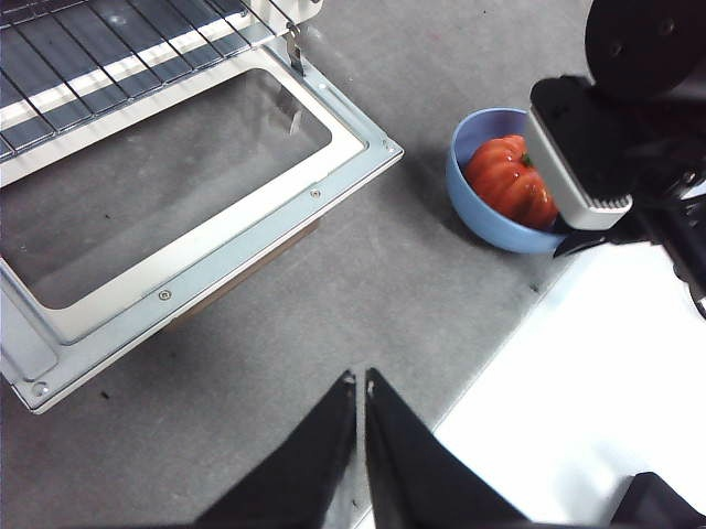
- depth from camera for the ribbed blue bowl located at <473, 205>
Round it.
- That's 0.37 m.
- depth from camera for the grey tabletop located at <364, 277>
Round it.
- That's 0.38 m.
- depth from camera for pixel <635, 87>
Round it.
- That's 0.22 m.
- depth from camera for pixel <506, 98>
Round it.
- That's 0.52 m.
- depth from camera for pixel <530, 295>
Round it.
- That's 0.41 m.
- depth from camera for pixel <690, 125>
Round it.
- That's 0.23 m.
